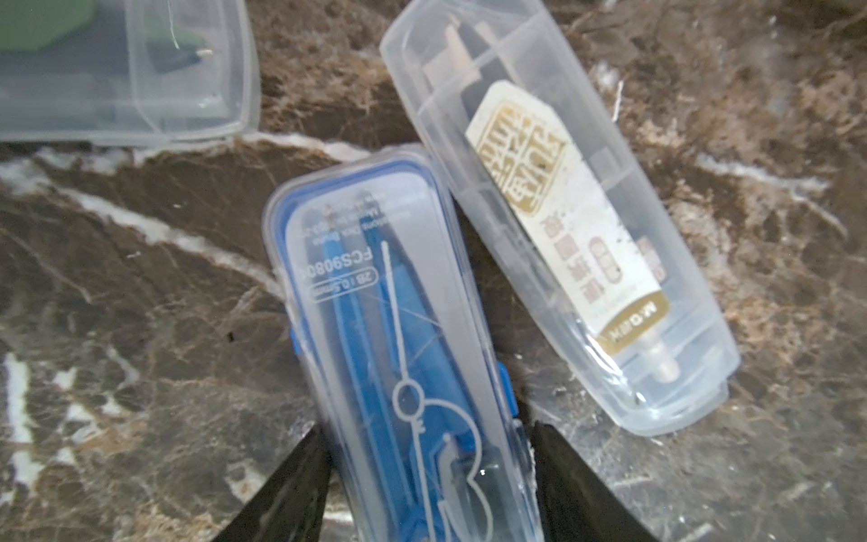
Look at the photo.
**Question:** Robot, is the gold label at <563, 234> under 1 inch from your finger tips? Reply YES or NO.
**Answer:** NO.

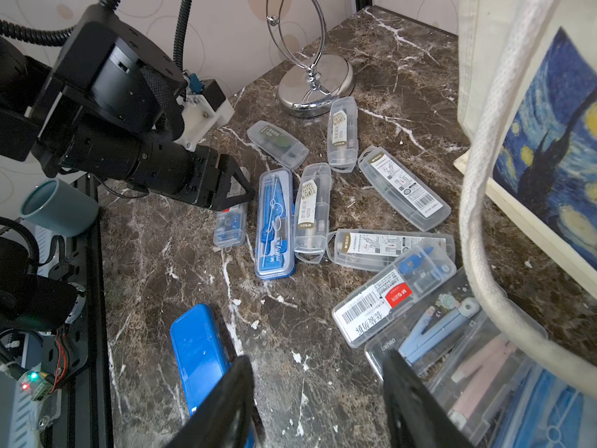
**Question:** Robot, is the canvas bag at <587, 162> under 10 inches from your finger tips? Reply YES or NO.
**Answer:** YES.

